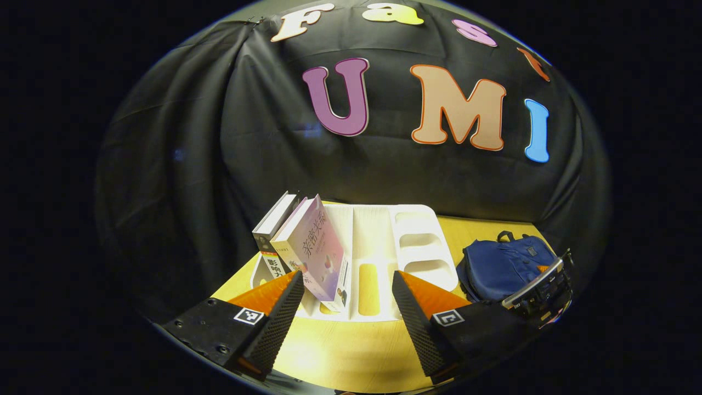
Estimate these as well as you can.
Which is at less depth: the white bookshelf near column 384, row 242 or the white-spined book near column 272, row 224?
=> the white-spined book
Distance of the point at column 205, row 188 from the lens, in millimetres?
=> about 493 millimetres
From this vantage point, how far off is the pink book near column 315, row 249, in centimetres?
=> about 26.7 centimetres
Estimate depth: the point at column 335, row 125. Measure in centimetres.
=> about 53.5 centimetres
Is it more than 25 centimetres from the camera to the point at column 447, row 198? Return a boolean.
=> true
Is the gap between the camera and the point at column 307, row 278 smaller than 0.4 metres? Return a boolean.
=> true
